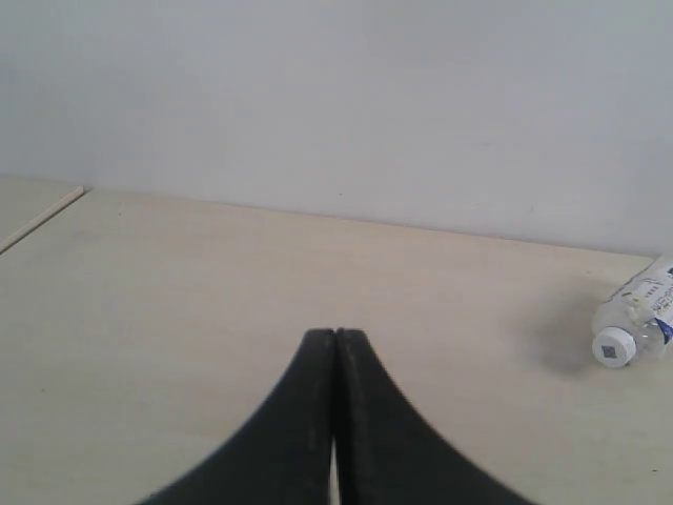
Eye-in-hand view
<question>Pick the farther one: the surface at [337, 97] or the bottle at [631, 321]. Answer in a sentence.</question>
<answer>Of the surface at [337, 97] and the bottle at [631, 321], the more distant from the viewpoint is the surface at [337, 97].</answer>
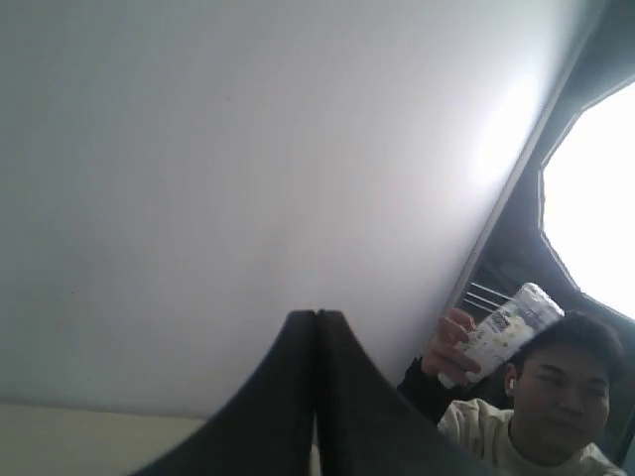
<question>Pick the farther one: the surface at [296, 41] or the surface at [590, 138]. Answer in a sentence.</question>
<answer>Of the surface at [296, 41] and the surface at [590, 138], the more distant from the viewpoint is the surface at [590, 138].</answer>
